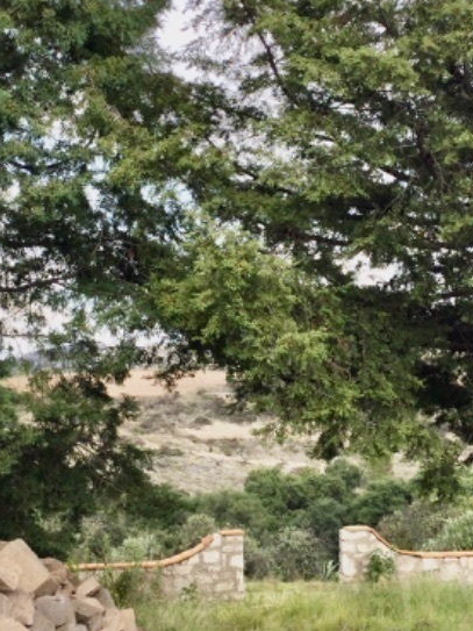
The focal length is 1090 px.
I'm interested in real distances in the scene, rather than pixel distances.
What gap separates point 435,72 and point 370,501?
59.4 feet

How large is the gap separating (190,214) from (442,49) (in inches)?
90.7

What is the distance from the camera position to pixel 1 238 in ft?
32.3

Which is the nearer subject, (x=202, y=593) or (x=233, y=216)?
(x=233, y=216)

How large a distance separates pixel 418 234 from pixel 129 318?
246cm

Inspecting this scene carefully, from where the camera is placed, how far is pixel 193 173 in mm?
8976

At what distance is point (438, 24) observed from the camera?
8621 mm

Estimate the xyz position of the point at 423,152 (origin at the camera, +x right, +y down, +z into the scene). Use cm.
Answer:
(148, -129, 853)

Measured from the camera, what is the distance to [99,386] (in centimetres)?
968

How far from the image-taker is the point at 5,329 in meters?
9.69

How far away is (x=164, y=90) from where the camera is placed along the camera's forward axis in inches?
376

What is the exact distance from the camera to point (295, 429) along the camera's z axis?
8357 millimetres

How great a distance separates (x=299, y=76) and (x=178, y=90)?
1.43 metres

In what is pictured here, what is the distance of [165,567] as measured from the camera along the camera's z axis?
17512 millimetres

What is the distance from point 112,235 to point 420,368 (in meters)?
2.98

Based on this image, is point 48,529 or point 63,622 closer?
point 63,622

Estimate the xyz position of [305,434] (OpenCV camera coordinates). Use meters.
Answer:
(0.53, 0.91, 8.46)

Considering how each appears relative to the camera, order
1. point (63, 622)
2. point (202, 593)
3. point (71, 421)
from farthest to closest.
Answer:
point (202, 593)
point (71, 421)
point (63, 622)

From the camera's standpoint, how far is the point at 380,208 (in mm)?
8923

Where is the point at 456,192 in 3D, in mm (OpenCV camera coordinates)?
(1688, -947, 8304)

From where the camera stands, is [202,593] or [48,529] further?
[202,593]

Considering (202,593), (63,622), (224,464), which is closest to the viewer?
(63,622)

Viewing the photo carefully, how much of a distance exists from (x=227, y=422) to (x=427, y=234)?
74.1 feet
